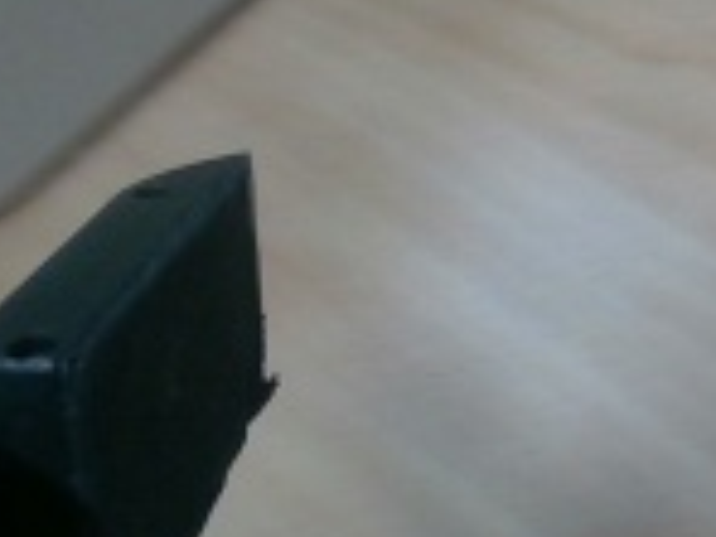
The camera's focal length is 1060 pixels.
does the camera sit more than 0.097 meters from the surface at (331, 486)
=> Yes.
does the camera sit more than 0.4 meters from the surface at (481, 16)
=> No.
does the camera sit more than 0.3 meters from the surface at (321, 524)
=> No.
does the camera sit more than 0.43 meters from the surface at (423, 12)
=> No.
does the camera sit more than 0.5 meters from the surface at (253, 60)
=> No.
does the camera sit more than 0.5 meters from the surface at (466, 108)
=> No.
